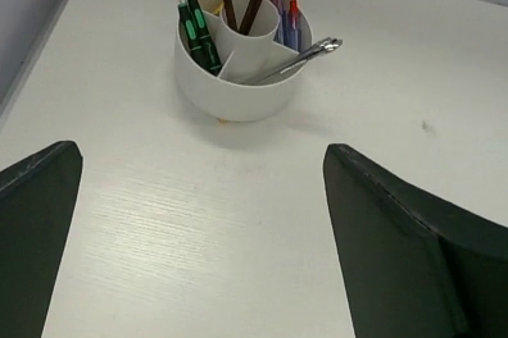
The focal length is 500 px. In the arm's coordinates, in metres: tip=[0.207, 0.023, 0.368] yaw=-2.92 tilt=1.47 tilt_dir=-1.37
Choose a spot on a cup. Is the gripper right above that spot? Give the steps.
Cup: at (232, 88)
Where the gripper would land: (162, 334)
Offset right in the picture ≈ 0.053 m
Offset up in the picture ≈ 0.212 m
Picture right, in the arm's axes = (cos(yaw), sin(yaw)) = (cos(-2.92), sin(-2.92)) = (-0.976, -0.220)
Picture up, in the arm's axes = (-sin(yaw), cos(yaw)) = (0.220, -0.976)
Move = offset right × picture right + offset up × picture up = 0.053 × (-0.976, -0.220) + 0.212 × (0.220, -0.976) = (-0.005, -0.219) m
Target = tip + move = (0.207, 0.023) + (-0.005, -0.219) = (0.202, -0.196) m
Distance to move = √((-0.005)² + (-0.219)²) = 0.219 m
Lined up (within 0.02 m)? 0.219 ≥ 0.02, so no
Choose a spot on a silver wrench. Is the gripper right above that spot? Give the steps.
Silver wrench: at (302, 60)
Where the gripper would land: (162, 334)
Offset right in the picture ≈ 0.123 m
Offset up in the picture ≈ 0.246 m
Picture right, in the arm's axes = (cos(yaw), sin(yaw)) = (cos(-2.92), sin(-2.92)) = (-0.976, -0.220)
Picture up, in the arm's axes = (-sin(yaw), cos(yaw)) = (0.220, -0.976)
Move = offset right × picture right + offset up × picture up = 0.123 × (-0.976, -0.220) + 0.246 × (0.220, -0.976) = (-0.066, -0.267) m
Target = tip + move = (0.207, 0.023) + (-0.066, -0.267) = (0.141, -0.244) m
Distance to move = √((-0.066)² + (-0.267)²) = 0.275 m
Lined up (within 0.02 m)? 0.275 ≥ 0.02, so no
